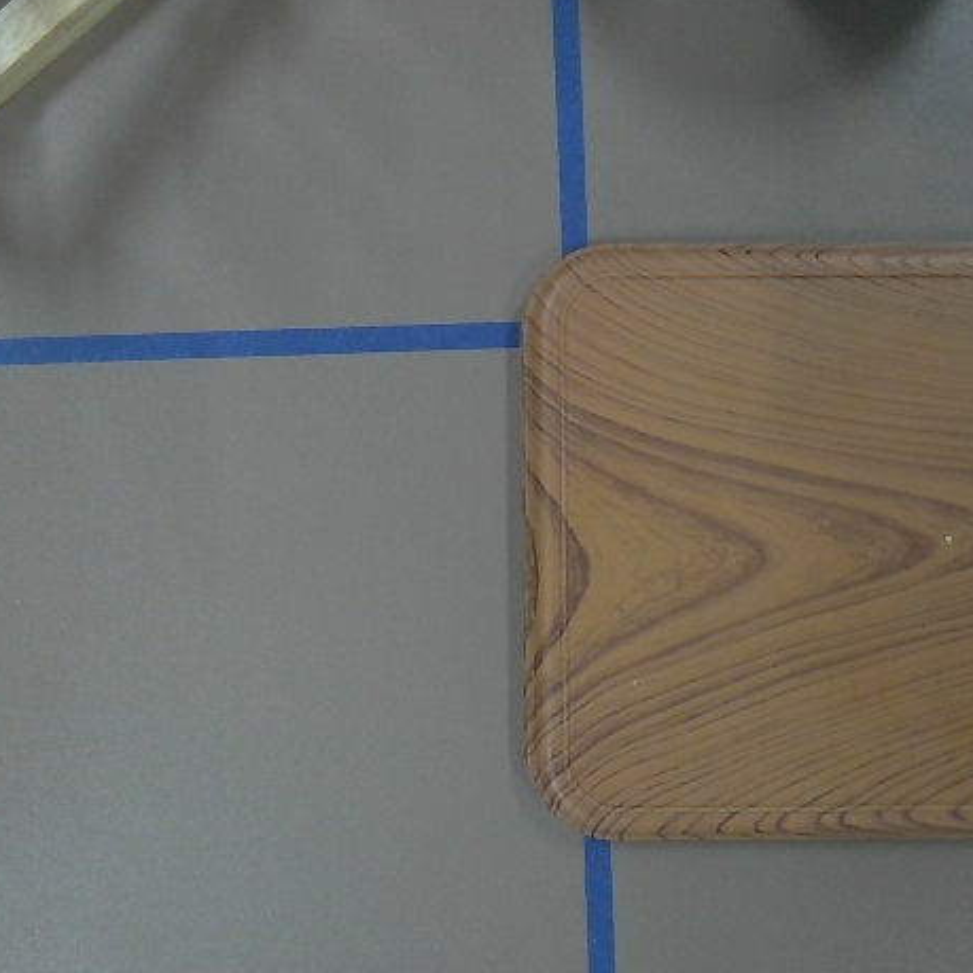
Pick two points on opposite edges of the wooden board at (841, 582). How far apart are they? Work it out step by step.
Actual size ≈ 21.4 cm
Endpoints: (841, 249), (841, 836)
Size in the image = 836 − 249 = 587 px
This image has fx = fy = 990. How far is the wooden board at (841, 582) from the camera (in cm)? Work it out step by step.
Distance from the camera = focal length × actual size / size in the image = 990 × 21.4 / 587 = 36.1 cm
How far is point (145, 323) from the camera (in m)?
0.374
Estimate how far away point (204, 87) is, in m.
0.378
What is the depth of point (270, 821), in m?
0.365
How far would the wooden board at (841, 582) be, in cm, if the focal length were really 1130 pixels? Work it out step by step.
Distance from the camera = focal length × actual size / size in the image = 1130 × 21.4 / 587 = 41.2 cm
